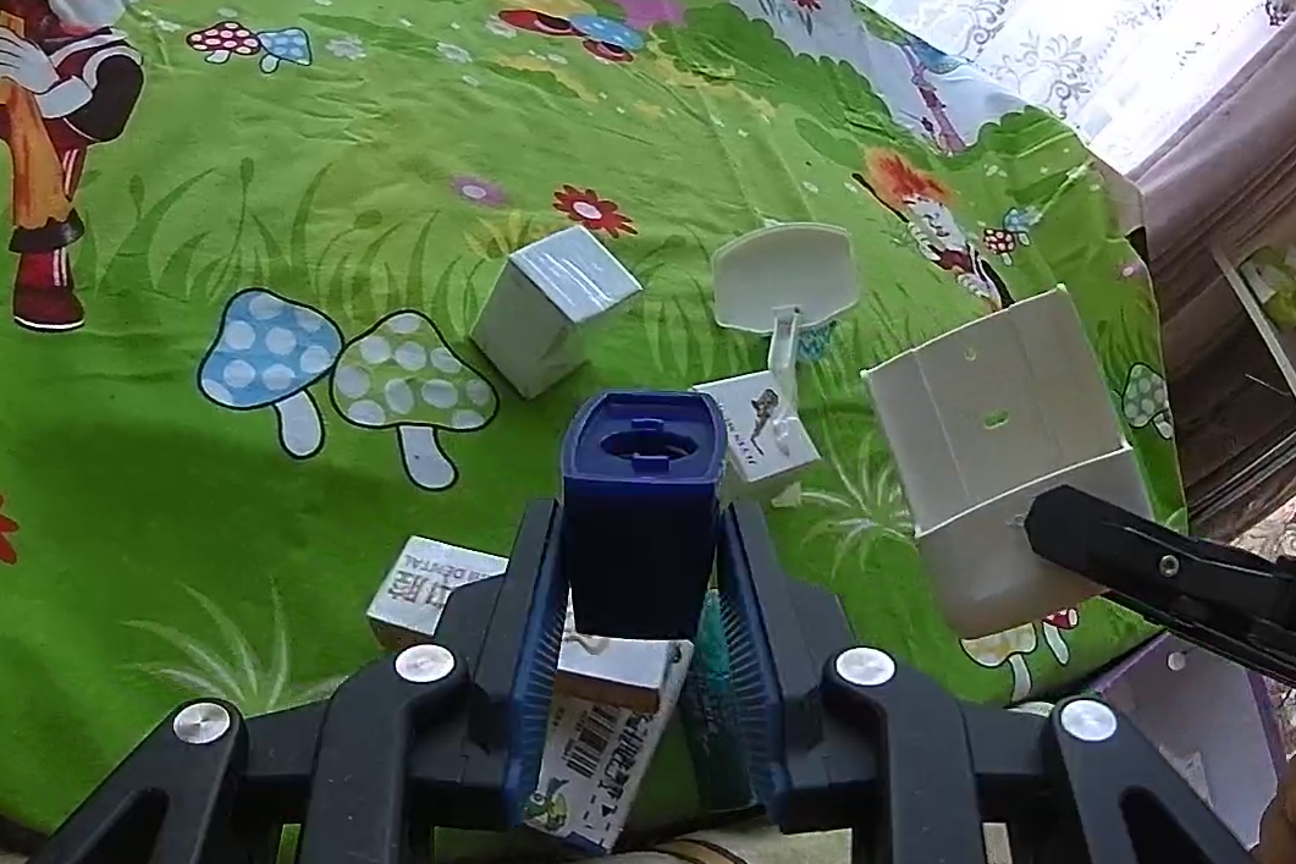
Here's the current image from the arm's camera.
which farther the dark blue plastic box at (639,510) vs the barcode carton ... The barcode carton
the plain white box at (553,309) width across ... 3 centimetres
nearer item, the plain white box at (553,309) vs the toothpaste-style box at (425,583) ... The toothpaste-style box
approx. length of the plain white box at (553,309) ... 6 centimetres
